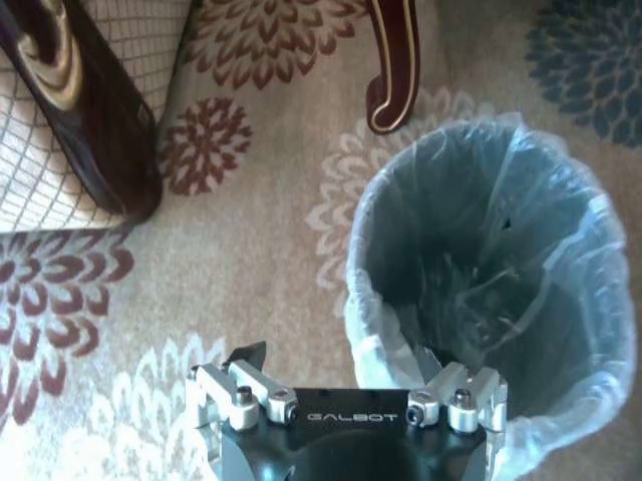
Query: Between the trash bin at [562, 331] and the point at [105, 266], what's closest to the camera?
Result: trash bin at [562, 331]
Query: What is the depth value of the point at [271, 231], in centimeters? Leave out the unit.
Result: 62.8
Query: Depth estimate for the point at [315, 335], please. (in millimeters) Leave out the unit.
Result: 541
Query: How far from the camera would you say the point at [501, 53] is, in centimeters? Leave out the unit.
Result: 70.7
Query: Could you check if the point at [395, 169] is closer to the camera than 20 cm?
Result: no
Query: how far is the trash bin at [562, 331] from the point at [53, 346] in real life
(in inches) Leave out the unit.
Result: 31.5
